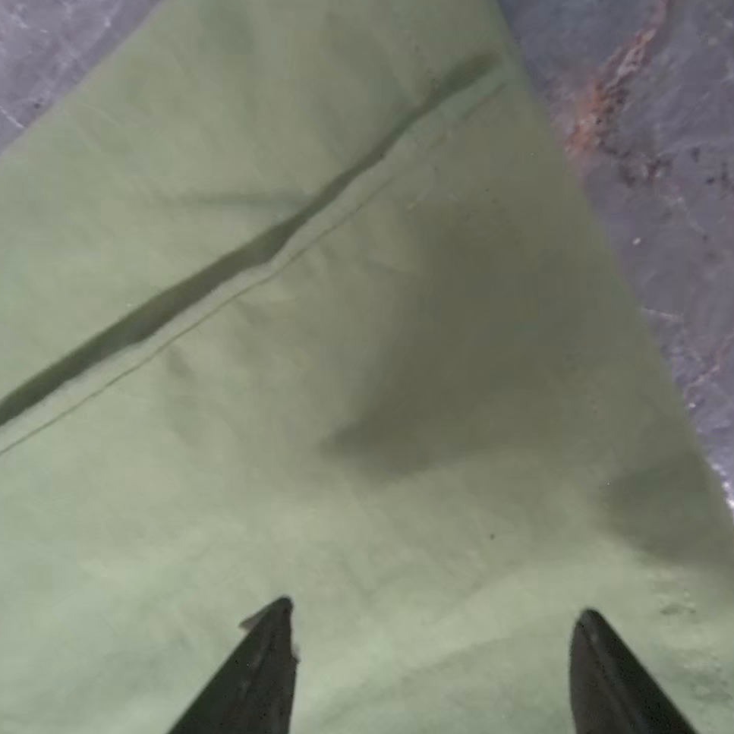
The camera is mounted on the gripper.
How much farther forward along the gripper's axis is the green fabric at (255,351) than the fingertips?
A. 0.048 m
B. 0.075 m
A
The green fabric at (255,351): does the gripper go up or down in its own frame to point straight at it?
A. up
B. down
A
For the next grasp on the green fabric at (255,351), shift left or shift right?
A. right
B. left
B
